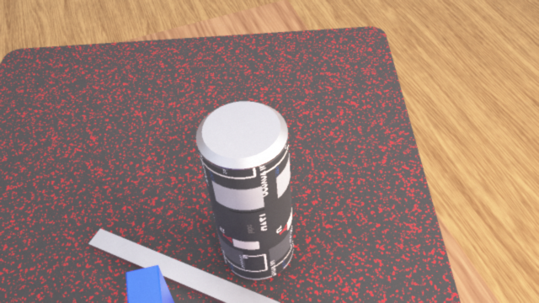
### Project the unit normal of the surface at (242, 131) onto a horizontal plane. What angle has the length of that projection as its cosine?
About 90 degrees

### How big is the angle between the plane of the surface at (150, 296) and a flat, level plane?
About 0 degrees

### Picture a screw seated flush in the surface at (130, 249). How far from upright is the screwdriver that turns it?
About 0 degrees

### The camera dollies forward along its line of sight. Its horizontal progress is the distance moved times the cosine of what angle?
About 49 degrees

